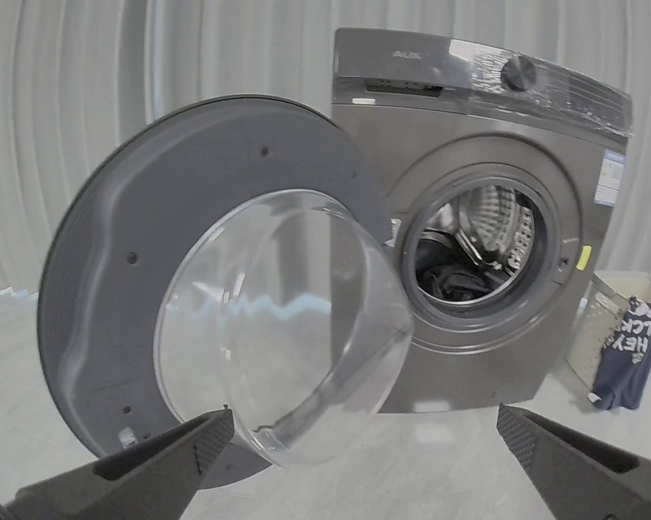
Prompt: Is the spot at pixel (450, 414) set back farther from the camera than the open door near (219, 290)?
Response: Yep.

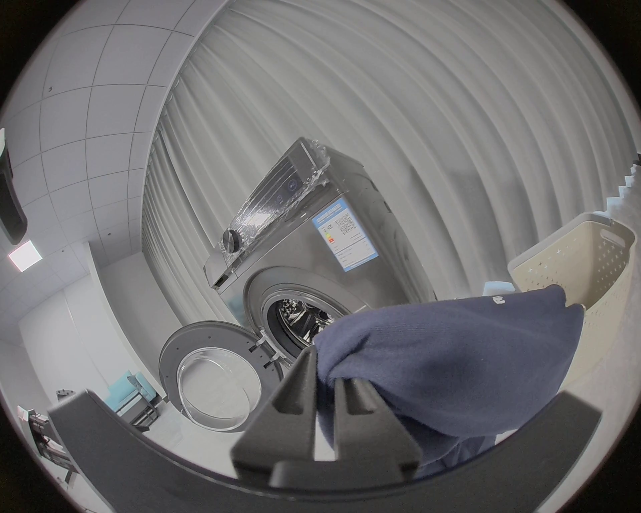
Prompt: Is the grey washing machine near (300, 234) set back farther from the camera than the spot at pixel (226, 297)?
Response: Nope.

